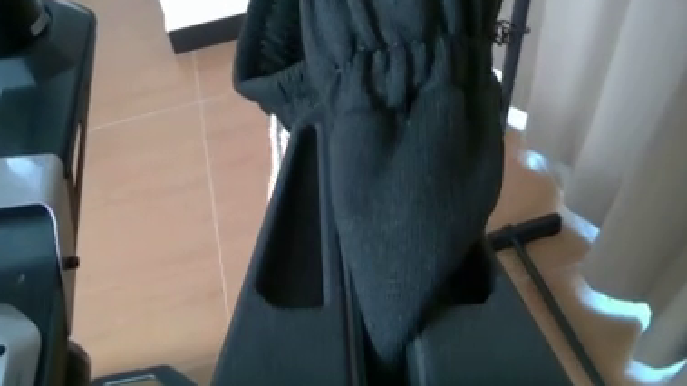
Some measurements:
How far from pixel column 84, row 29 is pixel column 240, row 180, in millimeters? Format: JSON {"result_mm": 1003}
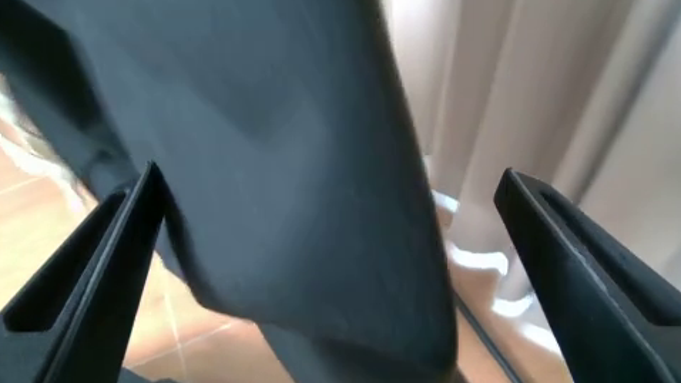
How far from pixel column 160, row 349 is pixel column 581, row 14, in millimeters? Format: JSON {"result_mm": 1094}
